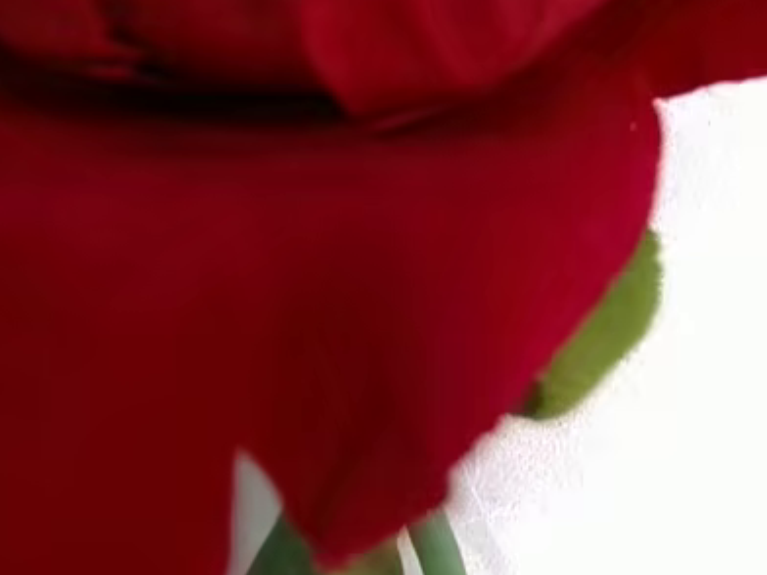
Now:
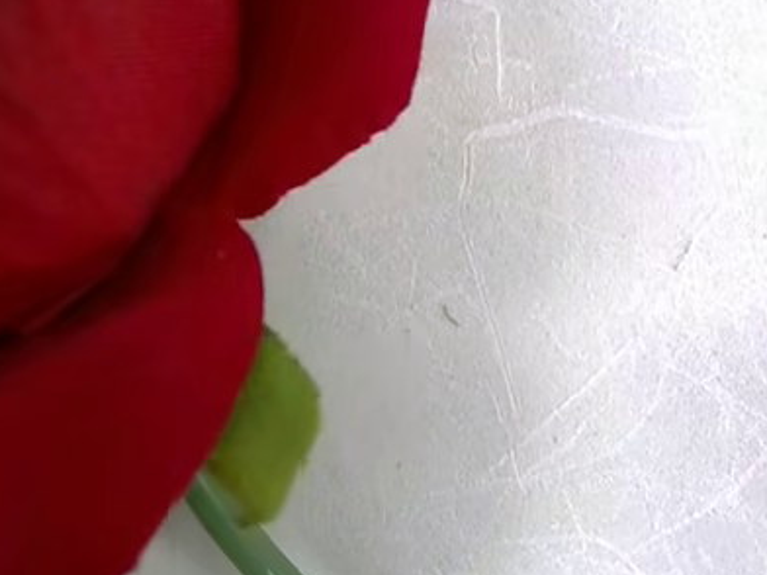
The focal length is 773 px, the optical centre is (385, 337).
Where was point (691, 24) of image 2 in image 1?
out of view
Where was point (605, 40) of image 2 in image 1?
out of view
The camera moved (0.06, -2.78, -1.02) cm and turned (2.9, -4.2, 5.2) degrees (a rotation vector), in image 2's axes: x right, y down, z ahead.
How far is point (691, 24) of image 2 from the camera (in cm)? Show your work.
In image 1: out of view, so can't triangulate
Estimated depth ≈ 8.3 cm
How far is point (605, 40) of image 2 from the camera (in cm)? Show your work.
In image 1: out of view, so can't triangulate
Estimated depth ≈ 8.3 cm
